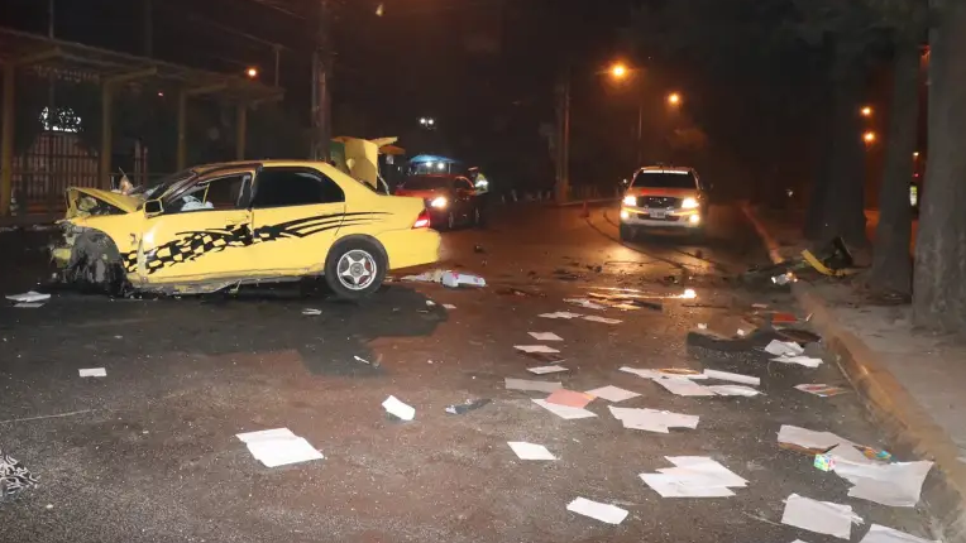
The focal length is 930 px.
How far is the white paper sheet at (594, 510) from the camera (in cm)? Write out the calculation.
Endpoints: (568, 503), (626, 518)
Real size ≈ 29.5 cm
Size in the image = √((626 − 568)² + (518 − 503)²) = 60 px
Depth = focal length × real size / size in the image = 930 × 29.5 / 60 = 457.2 cm
